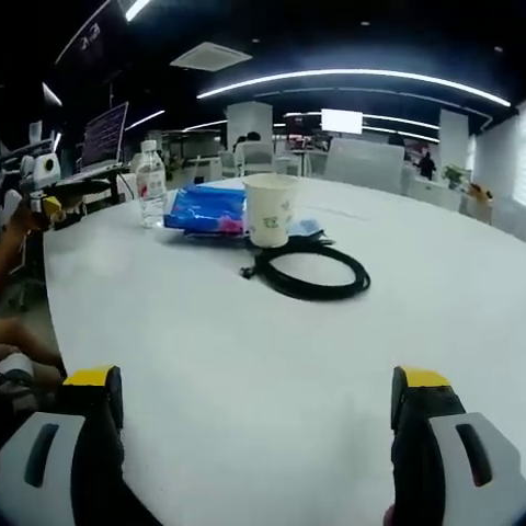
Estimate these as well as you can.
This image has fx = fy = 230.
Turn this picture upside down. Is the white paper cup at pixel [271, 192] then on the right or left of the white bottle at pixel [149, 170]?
left

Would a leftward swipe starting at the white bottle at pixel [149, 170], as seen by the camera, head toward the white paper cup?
no

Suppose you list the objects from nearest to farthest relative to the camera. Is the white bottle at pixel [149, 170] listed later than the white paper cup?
yes

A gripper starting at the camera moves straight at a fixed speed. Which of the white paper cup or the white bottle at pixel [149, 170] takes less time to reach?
the white paper cup

